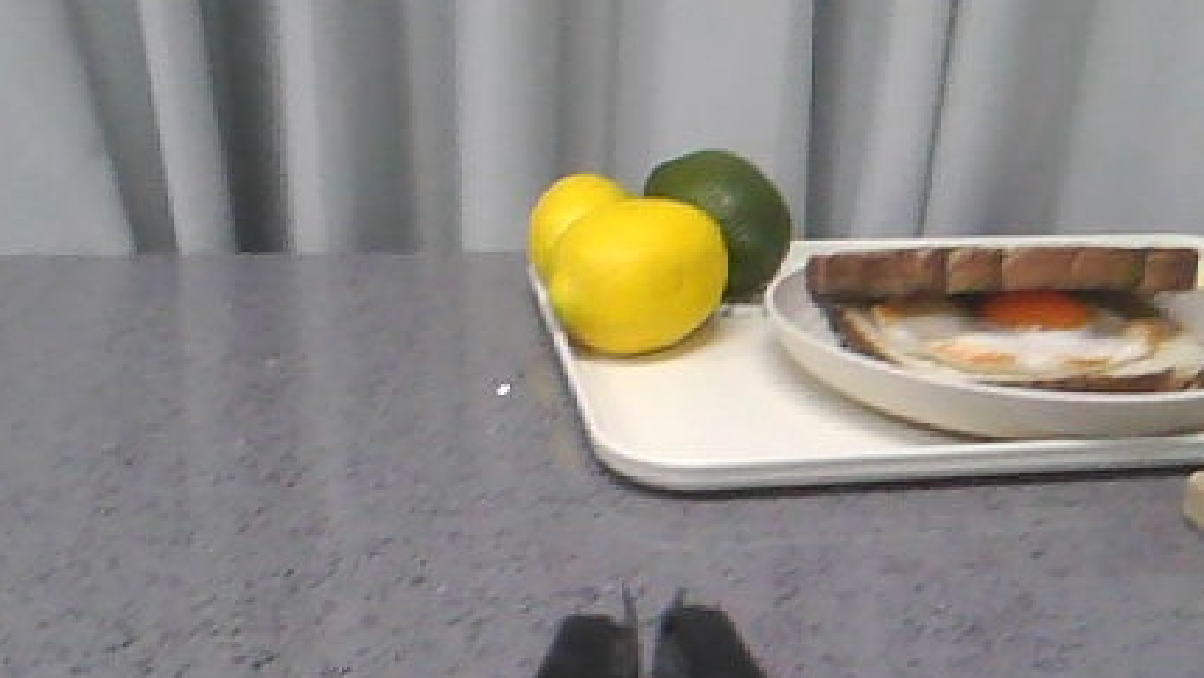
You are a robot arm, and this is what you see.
Which side of the image would the bread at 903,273 move toward on its way to the white tray at 715,413, the left or the right?
left
The bread stays where it is. Does the lemon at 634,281 need to be moved left or right to reach it?
right
To land on the bread, should the white tray at 715,413 move up or down on screen?
up
Is the lemon too wide to be grasped by fingers that can open only to 16 centimetres?
no
For reaching the lemon, does the white tray at 715,413 go up or down in the picture?
up
